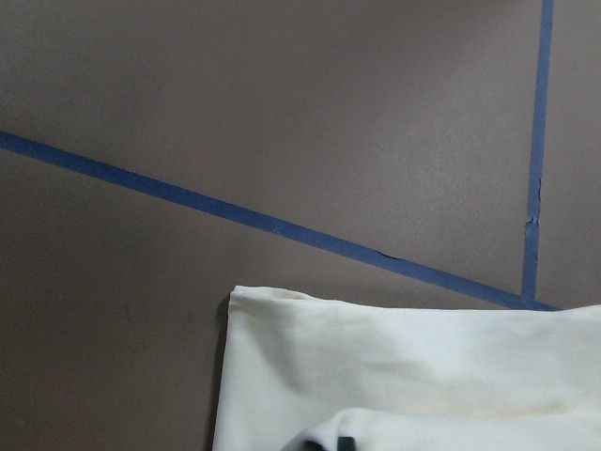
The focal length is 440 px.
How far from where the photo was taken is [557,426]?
25.4cm

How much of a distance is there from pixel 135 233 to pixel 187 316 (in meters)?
0.056

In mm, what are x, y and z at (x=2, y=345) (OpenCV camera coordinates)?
(-151, 59, 220)

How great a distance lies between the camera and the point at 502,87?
0.331 m

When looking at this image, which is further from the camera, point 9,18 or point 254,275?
point 9,18

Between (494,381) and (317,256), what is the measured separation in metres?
0.126

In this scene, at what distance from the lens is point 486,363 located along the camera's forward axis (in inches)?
10.09

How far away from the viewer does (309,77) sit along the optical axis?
30.0 centimetres

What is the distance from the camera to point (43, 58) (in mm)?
271

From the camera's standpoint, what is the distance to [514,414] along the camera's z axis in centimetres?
25.2

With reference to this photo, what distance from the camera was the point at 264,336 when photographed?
0.236m

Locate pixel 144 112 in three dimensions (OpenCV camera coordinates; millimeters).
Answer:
(-98, -72, 272)

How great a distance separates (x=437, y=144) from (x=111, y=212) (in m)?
0.215

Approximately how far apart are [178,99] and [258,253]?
11.3cm

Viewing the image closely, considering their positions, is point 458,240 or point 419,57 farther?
point 419,57

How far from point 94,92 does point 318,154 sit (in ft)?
0.475

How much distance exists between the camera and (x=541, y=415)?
0.255 m

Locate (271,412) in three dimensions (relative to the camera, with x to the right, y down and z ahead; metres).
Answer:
(-0.015, 0.095, 0.226)

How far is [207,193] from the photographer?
0.263 meters

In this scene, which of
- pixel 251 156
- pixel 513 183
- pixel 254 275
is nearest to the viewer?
pixel 254 275

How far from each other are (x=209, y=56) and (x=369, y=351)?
21.4 centimetres

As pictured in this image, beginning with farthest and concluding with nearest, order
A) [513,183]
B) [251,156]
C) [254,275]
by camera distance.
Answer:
[513,183] > [251,156] > [254,275]

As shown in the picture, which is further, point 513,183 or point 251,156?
point 513,183
